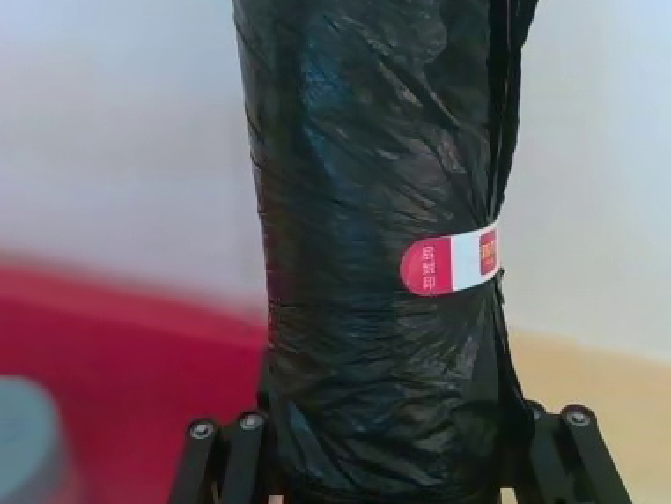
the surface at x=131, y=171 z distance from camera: 28 cm
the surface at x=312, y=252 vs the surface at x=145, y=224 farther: the surface at x=145, y=224
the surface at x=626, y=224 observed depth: 23 cm
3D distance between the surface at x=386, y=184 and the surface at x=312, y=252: 2 cm
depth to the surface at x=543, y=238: 24 cm
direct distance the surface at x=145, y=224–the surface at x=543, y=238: 16 cm
